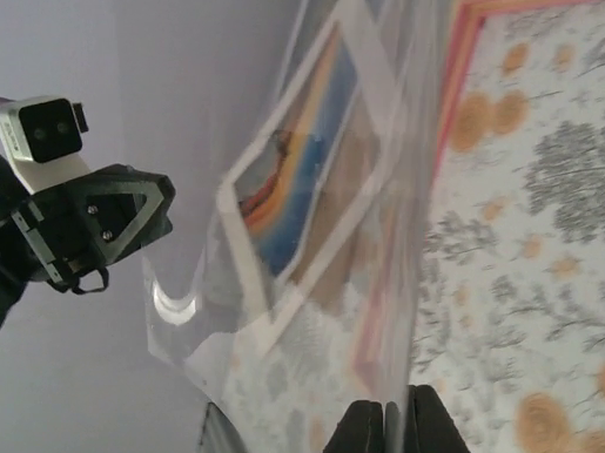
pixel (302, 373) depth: 0.567 m.
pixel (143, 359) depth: 0.853 m.
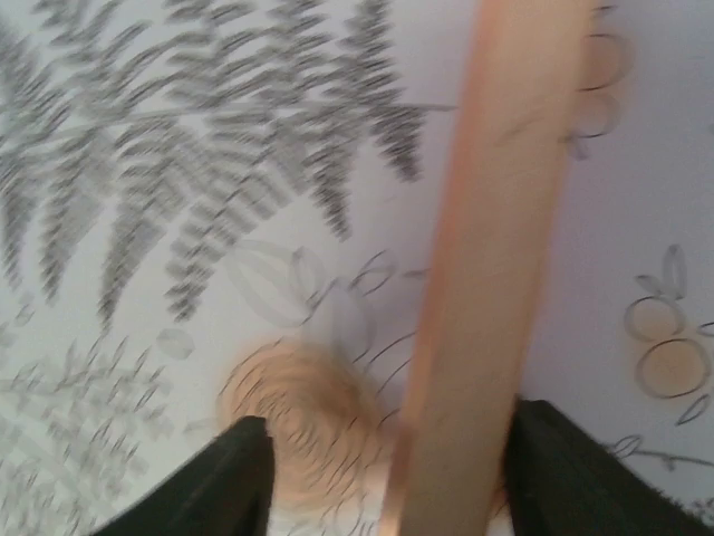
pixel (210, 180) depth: 0.114 m.
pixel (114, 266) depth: 0.121 m.
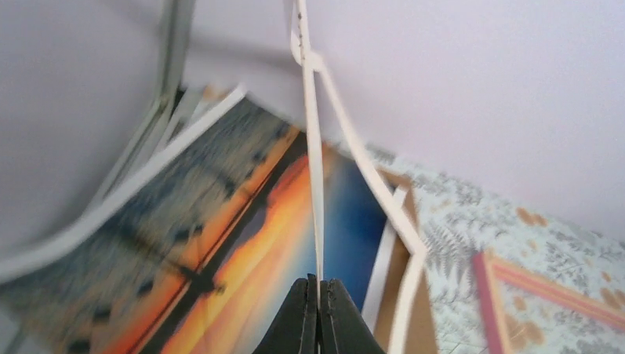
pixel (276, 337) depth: 0.062 m.
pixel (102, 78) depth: 0.288 m.
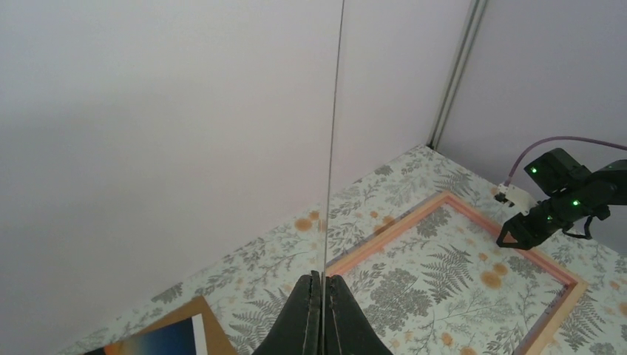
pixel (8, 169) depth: 0.346 m.
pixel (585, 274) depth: 0.666 m.
